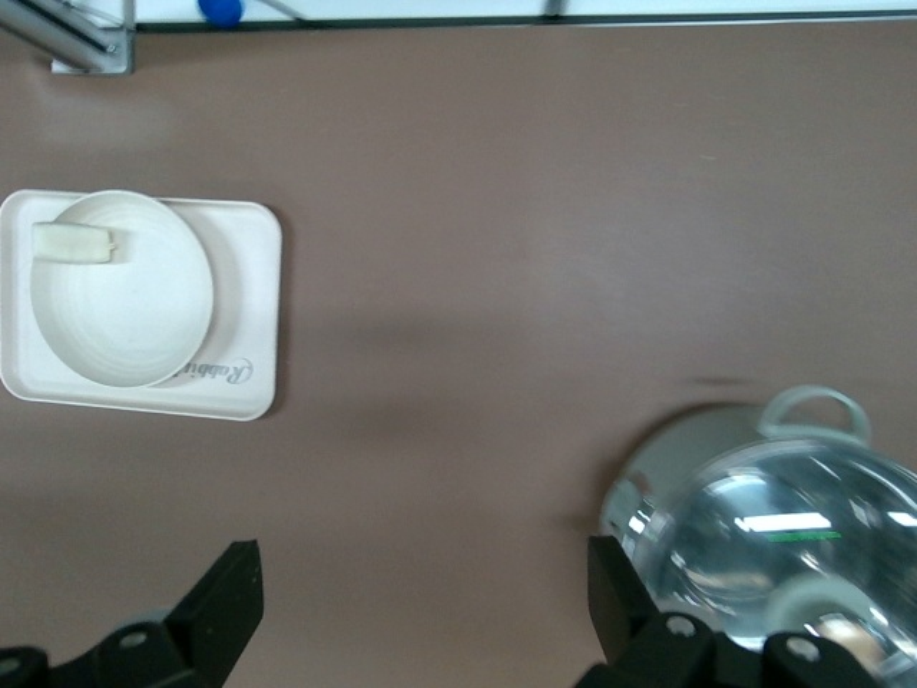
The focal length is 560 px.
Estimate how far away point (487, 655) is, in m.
0.57
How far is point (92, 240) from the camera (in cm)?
57.0
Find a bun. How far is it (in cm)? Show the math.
Position in the image: (78, 244)
Endpoints: (73, 262), (75, 223)
Apparent size = sqrt((75 - 73)^2 + (262 - 223)^2) = 39 px
Real size: about 4.0 cm
Distance = focal length * real size / apparent size = 560 * 4.0 / 39 = 57.4 cm
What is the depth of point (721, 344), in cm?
52.0
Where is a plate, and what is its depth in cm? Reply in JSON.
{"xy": [121, 324], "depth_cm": 58.1}
